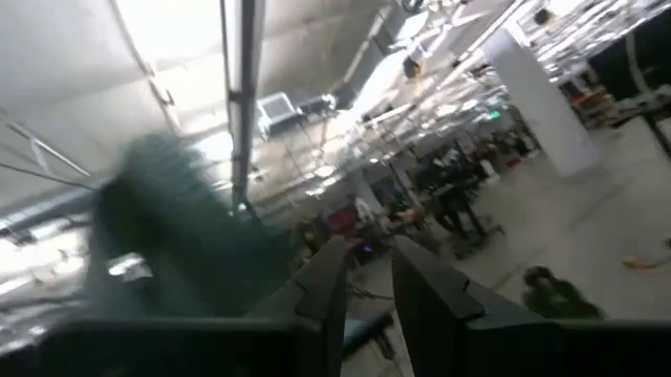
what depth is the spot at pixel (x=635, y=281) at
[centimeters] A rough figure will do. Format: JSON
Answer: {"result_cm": 237}
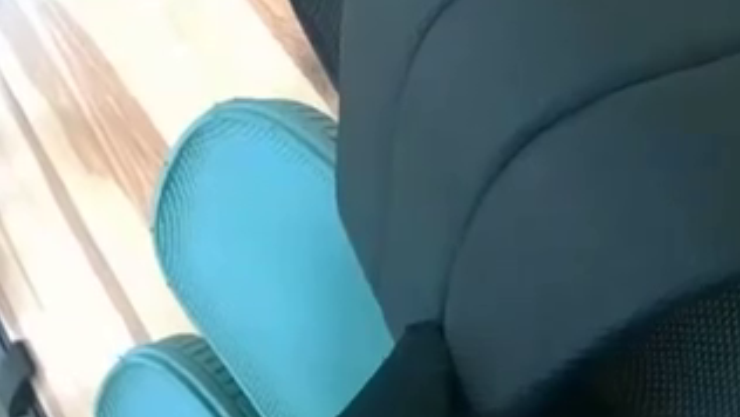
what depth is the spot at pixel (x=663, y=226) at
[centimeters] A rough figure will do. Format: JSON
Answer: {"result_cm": 8}
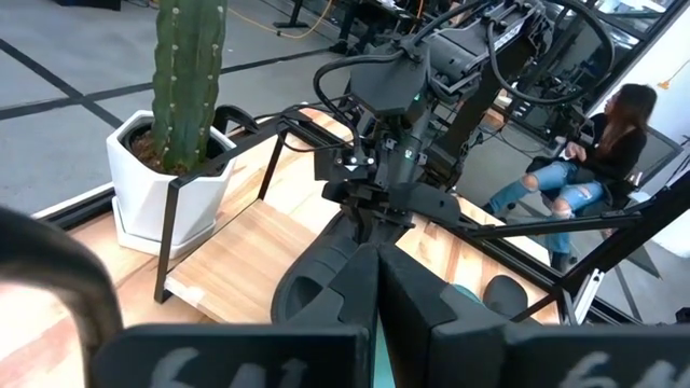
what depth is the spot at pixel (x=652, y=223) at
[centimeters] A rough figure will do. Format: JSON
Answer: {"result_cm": 63}
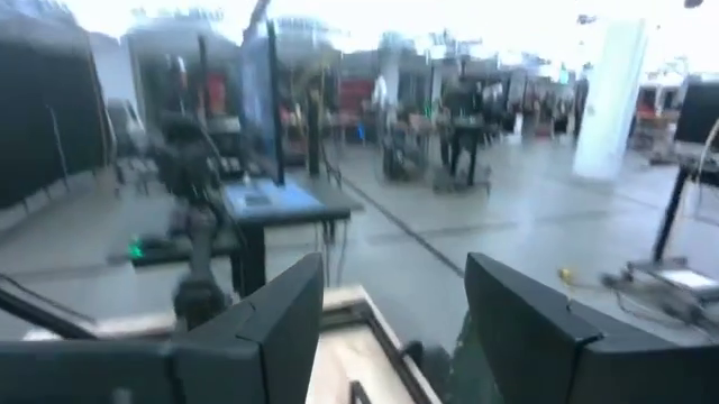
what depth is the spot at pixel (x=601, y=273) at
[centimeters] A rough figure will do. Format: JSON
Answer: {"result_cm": 305}
